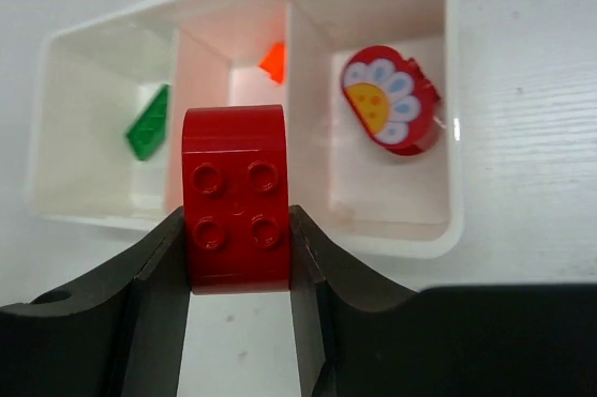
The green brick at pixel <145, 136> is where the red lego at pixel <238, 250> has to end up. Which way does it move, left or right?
left

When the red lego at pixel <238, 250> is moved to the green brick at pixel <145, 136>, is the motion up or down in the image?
up

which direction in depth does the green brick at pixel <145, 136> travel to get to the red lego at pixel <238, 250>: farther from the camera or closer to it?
closer

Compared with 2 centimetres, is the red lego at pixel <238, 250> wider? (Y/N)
Y

